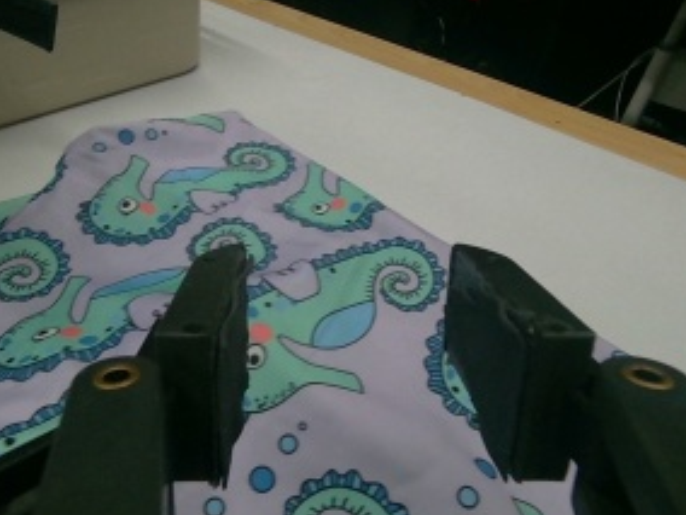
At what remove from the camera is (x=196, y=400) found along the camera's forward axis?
2.68 inches

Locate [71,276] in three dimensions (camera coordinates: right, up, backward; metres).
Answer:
(-0.116, -0.008, -0.216)

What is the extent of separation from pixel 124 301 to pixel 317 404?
0.085 metres

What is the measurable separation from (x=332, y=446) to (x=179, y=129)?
200 millimetres

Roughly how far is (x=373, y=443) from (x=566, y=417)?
0.340 ft

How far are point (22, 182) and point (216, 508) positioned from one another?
21.8 cm

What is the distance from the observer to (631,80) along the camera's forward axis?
153.2 centimetres

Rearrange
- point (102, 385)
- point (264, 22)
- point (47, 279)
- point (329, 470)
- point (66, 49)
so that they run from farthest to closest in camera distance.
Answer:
point (264, 22)
point (66, 49)
point (47, 279)
point (329, 470)
point (102, 385)

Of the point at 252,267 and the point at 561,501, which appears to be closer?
the point at 561,501

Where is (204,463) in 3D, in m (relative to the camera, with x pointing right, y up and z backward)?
(-0.019, -0.028, -0.070)

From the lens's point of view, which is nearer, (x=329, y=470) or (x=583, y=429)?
(x=583, y=429)

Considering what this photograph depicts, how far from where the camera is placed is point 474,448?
176mm

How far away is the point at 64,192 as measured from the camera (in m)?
0.247

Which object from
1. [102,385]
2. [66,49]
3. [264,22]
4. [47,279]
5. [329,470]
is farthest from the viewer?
[264,22]

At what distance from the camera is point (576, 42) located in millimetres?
1547

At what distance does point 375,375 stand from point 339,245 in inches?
2.67

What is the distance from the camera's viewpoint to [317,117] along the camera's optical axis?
360 millimetres

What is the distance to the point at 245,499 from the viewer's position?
0.511ft

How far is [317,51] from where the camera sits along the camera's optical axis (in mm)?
449

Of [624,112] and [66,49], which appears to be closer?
[66,49]

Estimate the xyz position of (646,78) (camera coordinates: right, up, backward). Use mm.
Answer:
(808, 479, -1456)

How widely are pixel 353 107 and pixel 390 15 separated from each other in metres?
1.332

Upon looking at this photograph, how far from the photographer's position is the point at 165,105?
0.354 metres
